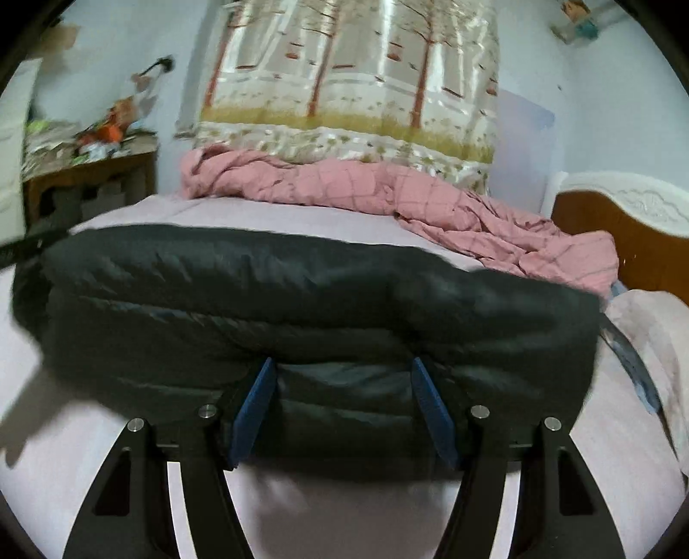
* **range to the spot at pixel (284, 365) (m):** 0.121
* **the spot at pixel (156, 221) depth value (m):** 0.637
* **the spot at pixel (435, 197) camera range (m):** 0.841
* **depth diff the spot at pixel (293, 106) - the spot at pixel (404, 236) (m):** 0.305
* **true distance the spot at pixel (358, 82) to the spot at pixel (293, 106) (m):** 0.367
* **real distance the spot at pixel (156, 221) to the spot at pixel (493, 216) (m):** 1.035
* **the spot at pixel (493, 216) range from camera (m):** 0.713
